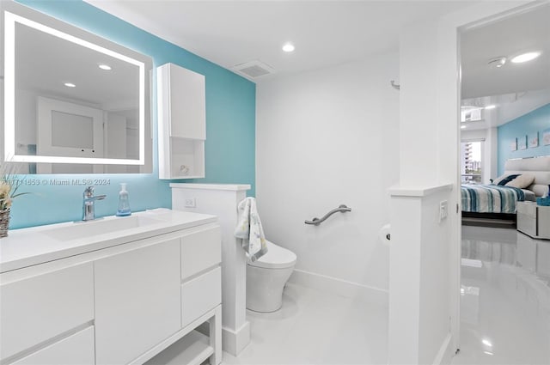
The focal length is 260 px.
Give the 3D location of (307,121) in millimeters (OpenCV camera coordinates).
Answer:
(344, -652, 2818)

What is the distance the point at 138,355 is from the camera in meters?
1.22

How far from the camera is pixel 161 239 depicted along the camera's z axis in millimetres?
1337

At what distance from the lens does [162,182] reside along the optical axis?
2096 millimetres

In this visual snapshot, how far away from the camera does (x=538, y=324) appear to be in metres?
2.01

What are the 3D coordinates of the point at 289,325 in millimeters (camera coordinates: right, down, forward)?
(113, 1136, 2100)

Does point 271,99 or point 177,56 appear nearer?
point 177,56

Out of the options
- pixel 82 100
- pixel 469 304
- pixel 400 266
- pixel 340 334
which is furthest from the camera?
pixel 469 304

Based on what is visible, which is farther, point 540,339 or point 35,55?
point 540,339

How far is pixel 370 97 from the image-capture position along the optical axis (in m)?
2.46

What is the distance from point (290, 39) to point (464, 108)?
18.0 ft

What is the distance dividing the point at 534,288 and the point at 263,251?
2.89 meters

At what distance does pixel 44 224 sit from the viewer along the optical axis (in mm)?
1483

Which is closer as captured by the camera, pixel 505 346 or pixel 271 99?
pixel 505 346

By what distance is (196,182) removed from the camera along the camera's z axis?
2.42 metres

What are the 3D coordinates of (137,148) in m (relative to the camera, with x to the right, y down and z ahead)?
(-1.01, -0.25, 1.93)

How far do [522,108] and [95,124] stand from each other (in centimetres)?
768

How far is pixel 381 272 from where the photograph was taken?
7.93 ft

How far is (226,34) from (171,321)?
199cm

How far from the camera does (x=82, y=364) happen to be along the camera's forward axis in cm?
101

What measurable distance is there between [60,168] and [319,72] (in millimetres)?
2328

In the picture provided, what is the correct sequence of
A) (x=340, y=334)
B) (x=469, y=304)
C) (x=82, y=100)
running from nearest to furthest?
(x=82, y=100)
(x=340, y=334)
(x=469, y=304)

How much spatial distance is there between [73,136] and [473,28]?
2.68 meters
